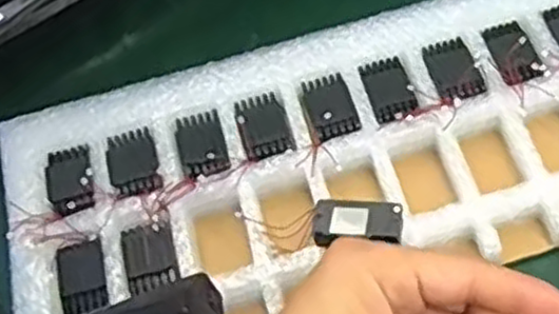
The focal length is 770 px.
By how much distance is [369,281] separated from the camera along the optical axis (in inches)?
9.73

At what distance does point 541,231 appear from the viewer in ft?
1.19

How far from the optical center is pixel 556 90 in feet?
1.26

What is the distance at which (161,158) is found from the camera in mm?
406

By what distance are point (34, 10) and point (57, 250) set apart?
0.508ft

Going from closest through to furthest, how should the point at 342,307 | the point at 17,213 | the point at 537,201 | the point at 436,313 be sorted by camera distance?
the point at 342,307
the point at 436,313
the point at 537,201
the point at 17,213

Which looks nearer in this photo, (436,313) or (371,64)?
(436,313)

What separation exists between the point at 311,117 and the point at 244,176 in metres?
0.05

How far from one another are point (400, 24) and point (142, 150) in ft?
0.51

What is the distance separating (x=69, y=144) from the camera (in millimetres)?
427

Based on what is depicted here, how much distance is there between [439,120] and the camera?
1.270 feet

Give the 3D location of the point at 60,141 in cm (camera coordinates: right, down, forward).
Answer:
(-11.6, -0.8, 42.7)

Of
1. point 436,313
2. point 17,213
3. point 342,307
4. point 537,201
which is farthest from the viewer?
point 17,213

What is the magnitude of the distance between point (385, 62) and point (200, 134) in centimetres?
10.7

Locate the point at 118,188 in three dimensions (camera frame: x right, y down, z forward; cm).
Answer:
(-8.2, 1.6, 40.4)

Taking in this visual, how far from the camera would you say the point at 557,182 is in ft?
1.18

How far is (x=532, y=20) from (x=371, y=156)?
0.391 ft

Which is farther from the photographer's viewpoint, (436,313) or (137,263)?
(137,263)

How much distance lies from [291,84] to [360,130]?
0.165 ft

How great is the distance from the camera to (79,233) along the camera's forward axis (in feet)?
1.29

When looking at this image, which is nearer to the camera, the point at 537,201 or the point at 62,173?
the point at 537,201

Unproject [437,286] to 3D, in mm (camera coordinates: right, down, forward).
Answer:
(51, 42, 244)

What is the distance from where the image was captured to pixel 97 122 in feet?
1.41
